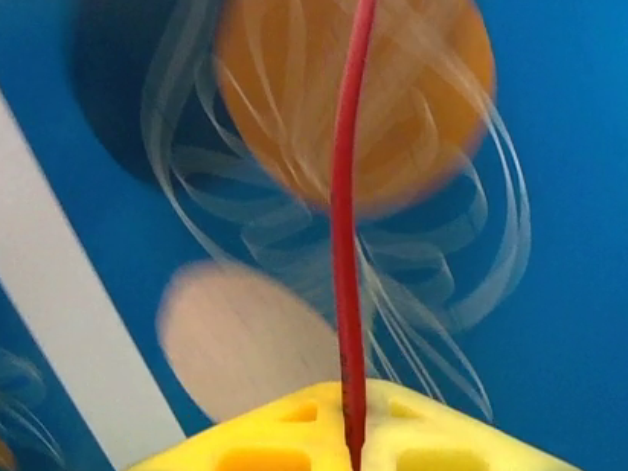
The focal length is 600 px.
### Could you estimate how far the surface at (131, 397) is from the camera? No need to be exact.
55 centimeters

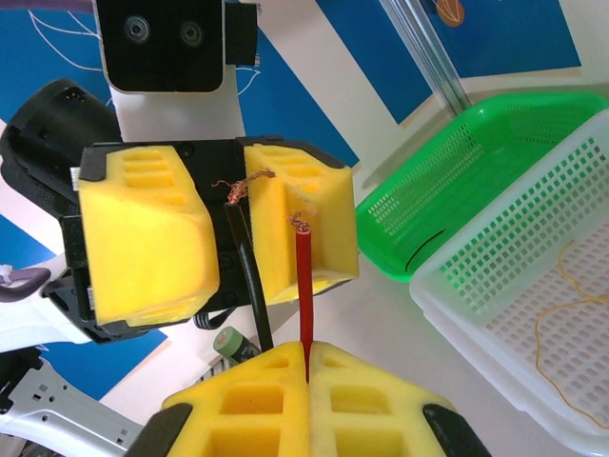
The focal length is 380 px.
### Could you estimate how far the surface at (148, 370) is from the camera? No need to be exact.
78 centimeters

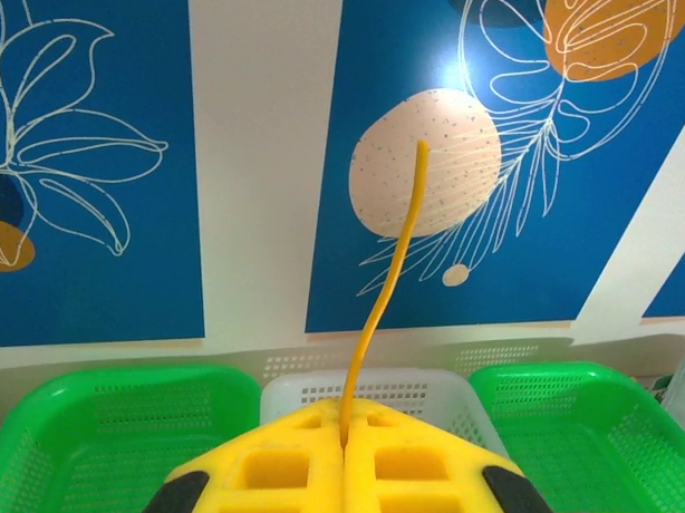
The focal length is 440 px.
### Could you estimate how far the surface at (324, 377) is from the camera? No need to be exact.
54 centimeters

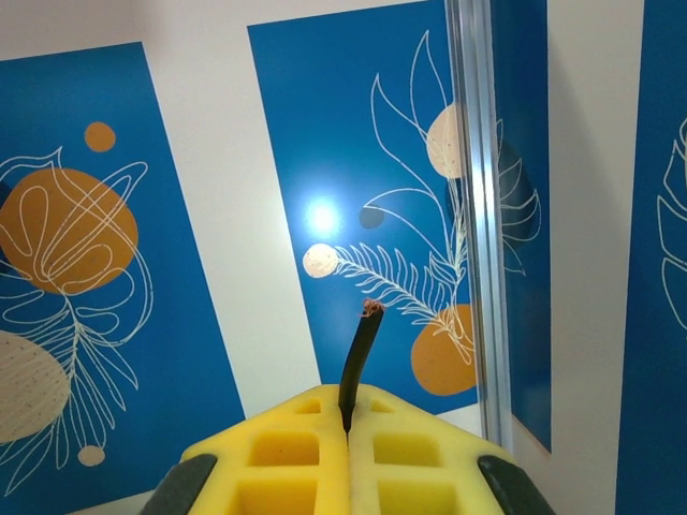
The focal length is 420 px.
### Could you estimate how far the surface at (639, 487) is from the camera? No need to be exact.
43 centimeters

